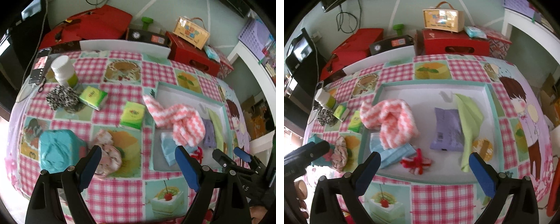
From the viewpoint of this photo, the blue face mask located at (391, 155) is 7.5 inches away.
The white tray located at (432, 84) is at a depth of 10.4 inches.
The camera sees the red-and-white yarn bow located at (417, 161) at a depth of 7.0 inches.
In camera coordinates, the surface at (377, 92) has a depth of 10.2 inches.
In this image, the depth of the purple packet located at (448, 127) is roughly 8.1 inches.
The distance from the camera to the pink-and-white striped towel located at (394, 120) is 8.6 inches.
